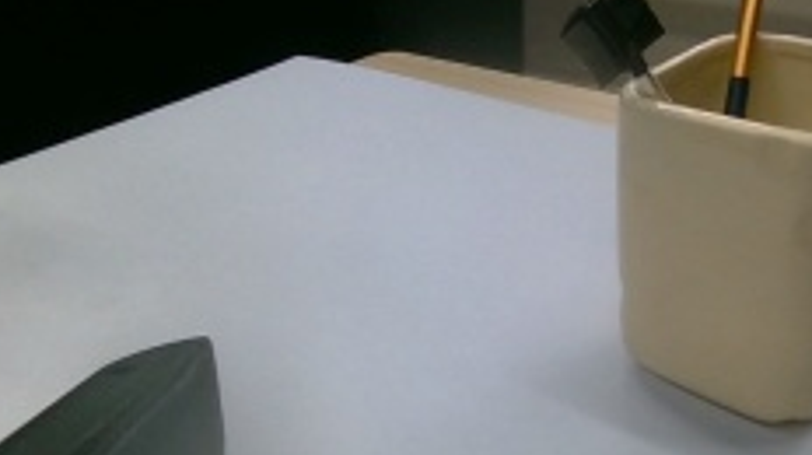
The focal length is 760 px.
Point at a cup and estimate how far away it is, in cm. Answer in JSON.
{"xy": [768, 197], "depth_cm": 21.4}
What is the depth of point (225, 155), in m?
0.511
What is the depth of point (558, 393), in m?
0.290
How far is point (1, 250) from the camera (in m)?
0.427
